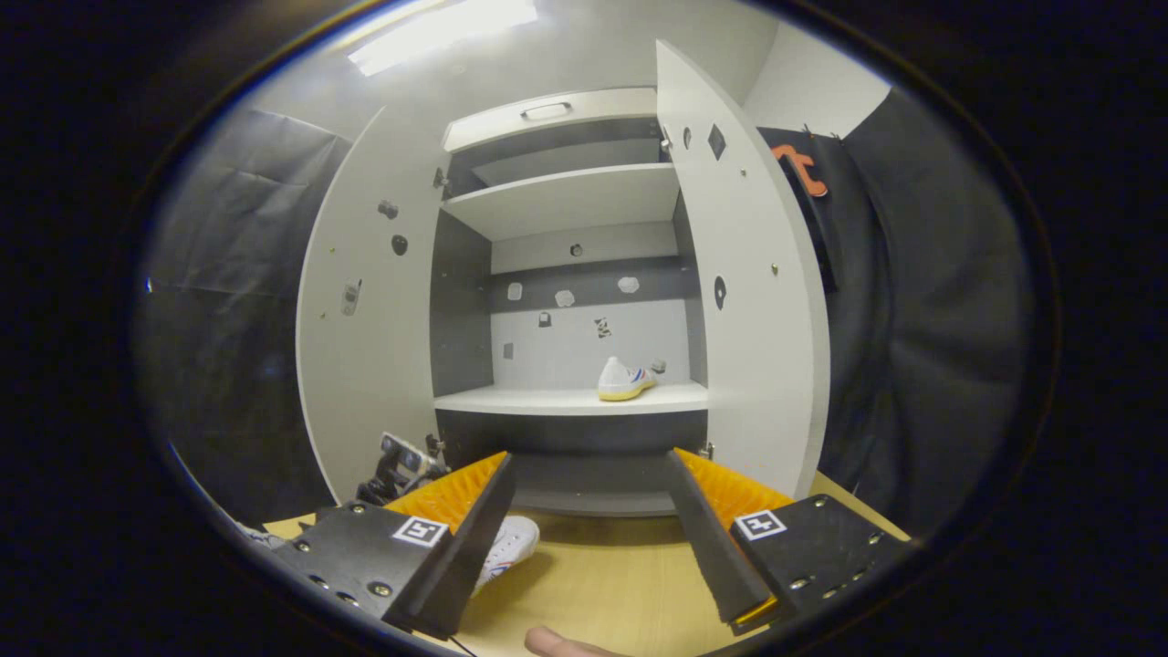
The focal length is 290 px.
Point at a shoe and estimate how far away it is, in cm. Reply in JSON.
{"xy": [622, 384], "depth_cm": 44.2}
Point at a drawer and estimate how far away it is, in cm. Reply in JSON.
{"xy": [521, 117], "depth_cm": 46.2}
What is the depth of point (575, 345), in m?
0.717
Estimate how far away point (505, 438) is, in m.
0.681
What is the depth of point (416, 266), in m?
0.430
